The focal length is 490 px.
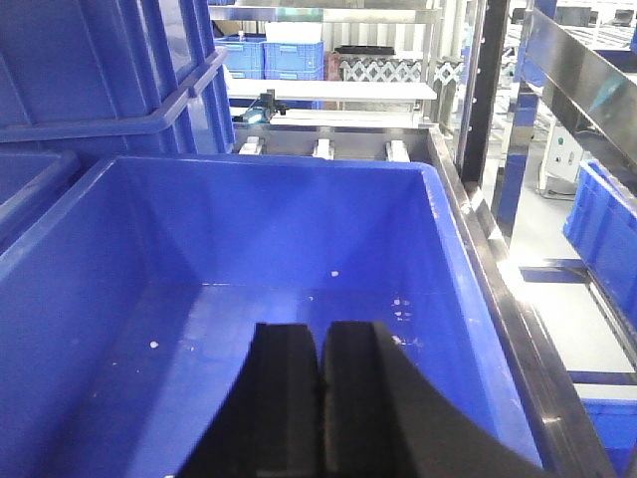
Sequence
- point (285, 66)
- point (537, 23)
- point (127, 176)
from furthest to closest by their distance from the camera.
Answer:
point (285, 66) → point (537, 23) → point (127, 176)

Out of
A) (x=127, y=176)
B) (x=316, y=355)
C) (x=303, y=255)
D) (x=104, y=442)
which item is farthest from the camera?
(x=303, y=255)

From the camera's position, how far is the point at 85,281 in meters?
0.450

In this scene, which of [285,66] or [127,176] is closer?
[127,176]

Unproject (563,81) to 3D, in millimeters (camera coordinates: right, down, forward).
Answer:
(330, -189, 668)

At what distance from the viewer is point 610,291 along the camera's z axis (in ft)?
2.844

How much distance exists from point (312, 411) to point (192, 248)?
0.506m

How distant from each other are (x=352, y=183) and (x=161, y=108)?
0.751 feet

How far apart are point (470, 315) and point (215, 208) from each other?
0.316m

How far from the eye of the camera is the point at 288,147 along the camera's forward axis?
1005 millimetres

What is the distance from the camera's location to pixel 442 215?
42.4cm

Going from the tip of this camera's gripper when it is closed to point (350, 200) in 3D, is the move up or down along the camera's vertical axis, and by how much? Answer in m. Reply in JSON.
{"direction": "up", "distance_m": 0.053}

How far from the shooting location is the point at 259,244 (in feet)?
1.842

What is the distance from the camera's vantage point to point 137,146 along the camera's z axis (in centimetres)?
53.6

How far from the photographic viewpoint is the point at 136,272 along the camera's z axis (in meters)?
0.558

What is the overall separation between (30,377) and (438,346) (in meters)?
0.312

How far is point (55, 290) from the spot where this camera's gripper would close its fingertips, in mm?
357

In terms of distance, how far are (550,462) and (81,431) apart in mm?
389

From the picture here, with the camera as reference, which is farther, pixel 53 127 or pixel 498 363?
pixel 53 127

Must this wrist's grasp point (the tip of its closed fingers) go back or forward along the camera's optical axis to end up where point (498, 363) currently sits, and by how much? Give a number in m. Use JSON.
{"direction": "forward", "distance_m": 0.163}

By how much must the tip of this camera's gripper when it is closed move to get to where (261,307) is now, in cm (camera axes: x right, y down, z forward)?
(-6.4, 6.6, 43.9)

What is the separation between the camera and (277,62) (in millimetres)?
2520

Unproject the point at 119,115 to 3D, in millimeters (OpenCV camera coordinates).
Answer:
(-210, -114, 527)

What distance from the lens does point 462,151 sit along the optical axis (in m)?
0.870

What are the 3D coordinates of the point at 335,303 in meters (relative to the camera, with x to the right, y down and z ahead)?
(0.021, 0.093, 0.567)

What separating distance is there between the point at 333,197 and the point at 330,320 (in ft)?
0.445
